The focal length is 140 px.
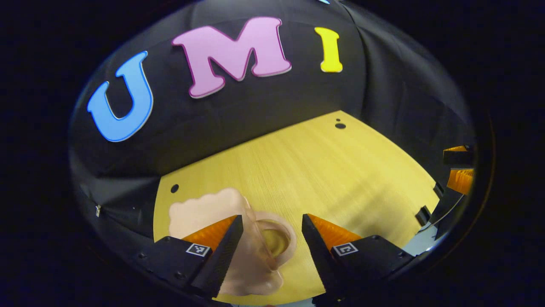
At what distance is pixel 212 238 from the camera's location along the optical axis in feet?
0.28

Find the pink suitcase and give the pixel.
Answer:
(200, 213)

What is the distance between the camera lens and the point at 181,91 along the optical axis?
0.32 m

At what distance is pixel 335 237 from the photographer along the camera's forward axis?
85mm

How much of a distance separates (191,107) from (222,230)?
44.7cm

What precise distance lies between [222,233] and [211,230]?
0.036 ft

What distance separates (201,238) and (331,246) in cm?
10.2

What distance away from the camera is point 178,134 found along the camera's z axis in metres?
0.41

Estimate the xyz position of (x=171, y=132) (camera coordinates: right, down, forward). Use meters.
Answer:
(-0.381, -0.098, 0.393)

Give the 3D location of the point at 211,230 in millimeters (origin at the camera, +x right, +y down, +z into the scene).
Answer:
(-57, 76, 96)

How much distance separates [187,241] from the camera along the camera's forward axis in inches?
2.63

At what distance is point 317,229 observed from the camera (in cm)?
10.3

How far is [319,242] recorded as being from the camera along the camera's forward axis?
83 millimetres

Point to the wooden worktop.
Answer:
[323, 170]

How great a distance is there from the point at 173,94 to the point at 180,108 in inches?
2.52

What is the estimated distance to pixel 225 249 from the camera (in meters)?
0.07
